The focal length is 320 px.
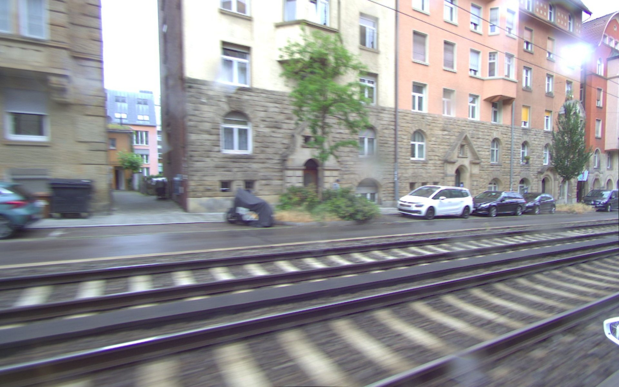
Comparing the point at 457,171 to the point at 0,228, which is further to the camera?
the point at 457,171

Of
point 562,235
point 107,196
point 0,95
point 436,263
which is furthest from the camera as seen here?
point 107,196

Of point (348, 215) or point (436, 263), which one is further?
point (348, 215)

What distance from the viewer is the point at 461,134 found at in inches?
955

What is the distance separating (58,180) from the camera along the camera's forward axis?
12.2 m

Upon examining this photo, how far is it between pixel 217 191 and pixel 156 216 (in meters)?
2.90

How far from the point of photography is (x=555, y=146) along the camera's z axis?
25.8m

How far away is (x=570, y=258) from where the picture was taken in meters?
7.18

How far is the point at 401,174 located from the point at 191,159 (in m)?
13.6

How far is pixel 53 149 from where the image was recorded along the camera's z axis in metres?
12.1

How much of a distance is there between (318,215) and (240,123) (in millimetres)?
6627

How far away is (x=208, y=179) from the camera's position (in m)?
15.0

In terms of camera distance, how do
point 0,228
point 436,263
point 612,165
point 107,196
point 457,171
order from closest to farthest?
point 436,263
point 0,228
point 107,196
point 457,171
point 612,165

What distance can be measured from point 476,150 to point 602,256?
1887 centimetres

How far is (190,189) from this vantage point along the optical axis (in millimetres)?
14645

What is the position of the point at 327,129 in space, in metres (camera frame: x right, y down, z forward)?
(0.72, -3.01, 15.04)

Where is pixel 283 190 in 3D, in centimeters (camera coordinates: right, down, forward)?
(-150, -30, 1696)

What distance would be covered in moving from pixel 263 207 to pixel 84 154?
7.47 metres

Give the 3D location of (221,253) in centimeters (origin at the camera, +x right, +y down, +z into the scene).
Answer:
(-196, 121, 688)

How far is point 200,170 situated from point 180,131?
257 centimetres

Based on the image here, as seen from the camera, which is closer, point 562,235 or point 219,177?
point 562,235

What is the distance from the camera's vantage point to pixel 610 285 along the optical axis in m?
5.63

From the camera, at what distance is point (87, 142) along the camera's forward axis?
41.4ft
